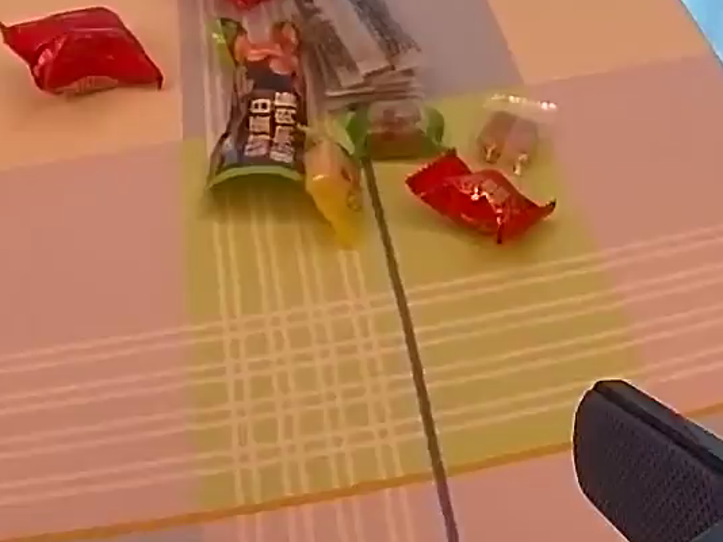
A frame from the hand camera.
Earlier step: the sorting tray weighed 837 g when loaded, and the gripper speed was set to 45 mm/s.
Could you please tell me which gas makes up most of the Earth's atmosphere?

Nitrogen makes up most of the Earth's atmosphere.

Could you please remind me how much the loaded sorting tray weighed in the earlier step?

The loaded sorting tray weighed 837 g.

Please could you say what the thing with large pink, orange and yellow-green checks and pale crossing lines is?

A checked tablecloth

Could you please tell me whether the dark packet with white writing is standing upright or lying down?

The dark packet with white writing is lying down.

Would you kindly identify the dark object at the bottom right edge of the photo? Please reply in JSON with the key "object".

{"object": "gripper finger"}

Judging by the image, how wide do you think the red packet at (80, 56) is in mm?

roughly 37 millimetres

